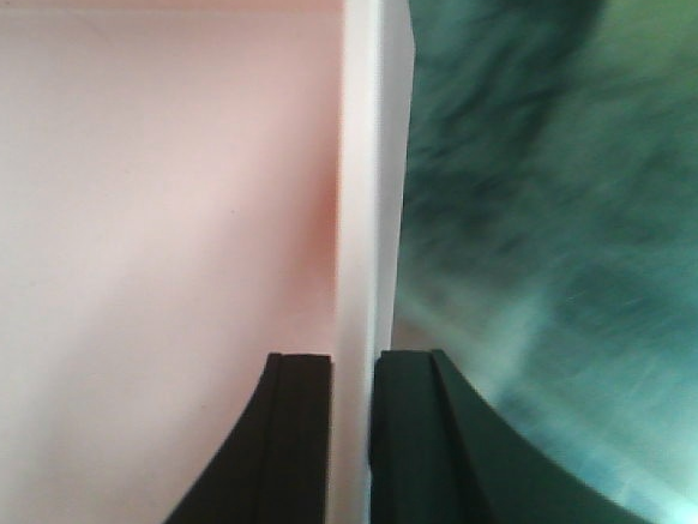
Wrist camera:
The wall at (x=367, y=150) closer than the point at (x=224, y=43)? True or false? true
